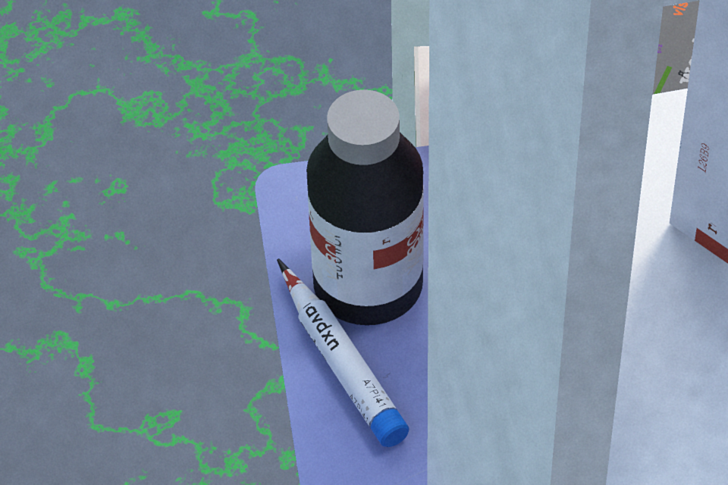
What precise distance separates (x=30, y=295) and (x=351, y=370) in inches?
36.82

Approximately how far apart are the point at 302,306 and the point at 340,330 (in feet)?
0.07

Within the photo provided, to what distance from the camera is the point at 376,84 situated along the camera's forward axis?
6.736 ft

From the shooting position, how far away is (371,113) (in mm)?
983

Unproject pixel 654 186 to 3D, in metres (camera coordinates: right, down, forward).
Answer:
(0.095, -0.018, 0.776)

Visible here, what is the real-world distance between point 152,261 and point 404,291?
3.001 feet

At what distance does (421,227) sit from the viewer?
1.03 meters

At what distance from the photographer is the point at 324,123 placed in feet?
6.65

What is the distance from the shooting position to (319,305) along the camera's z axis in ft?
3.44

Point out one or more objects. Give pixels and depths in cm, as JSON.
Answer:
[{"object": "bottle", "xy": [365, 212], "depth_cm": 99.4}]

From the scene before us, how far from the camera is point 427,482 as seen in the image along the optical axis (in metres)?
0.97

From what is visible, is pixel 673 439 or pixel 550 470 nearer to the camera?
pixel 550 470

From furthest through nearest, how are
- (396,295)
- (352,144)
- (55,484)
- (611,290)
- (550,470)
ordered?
1. (55,484)
2. (396,295)
3. (352,144)
4. (550,470)
5. (611,290)

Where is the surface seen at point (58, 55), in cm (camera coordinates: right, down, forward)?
(-26.9, -16.4, 208.0)

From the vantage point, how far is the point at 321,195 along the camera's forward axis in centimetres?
99.9

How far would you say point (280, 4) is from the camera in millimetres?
2113

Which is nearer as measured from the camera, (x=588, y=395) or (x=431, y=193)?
(x=588, y=395)

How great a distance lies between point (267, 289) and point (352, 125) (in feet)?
3.12
